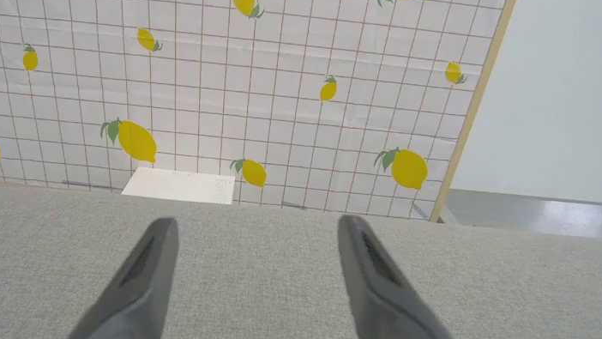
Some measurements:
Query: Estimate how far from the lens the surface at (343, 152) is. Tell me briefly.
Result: Roughly 0.942 metres.
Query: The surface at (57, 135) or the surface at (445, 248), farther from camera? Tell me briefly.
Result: Farther: the surface at (57, 135)
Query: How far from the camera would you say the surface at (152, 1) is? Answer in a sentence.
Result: The depth is 0.772 metres.
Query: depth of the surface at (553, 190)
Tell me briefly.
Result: Somewhere near 1.238 metres.
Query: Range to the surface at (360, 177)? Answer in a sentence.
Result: It's 0.973 metres away.
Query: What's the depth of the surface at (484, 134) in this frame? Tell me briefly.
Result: About 1.145 metres from the camera.
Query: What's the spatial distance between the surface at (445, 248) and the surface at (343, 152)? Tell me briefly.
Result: Around 0.556 metres, point to point.
